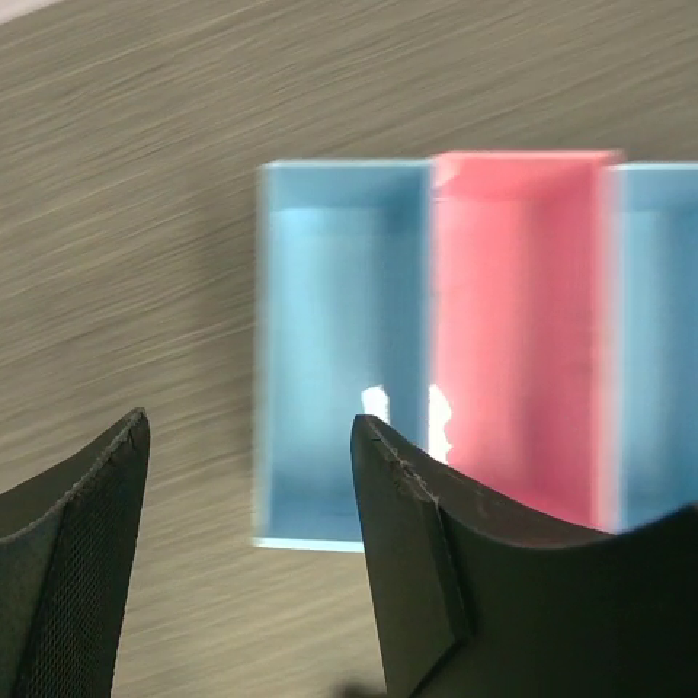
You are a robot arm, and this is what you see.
1. Is the light blue end bin at (676, 211) less than 52 centimeters away from the gripper tips or not? Yes or no?
yes
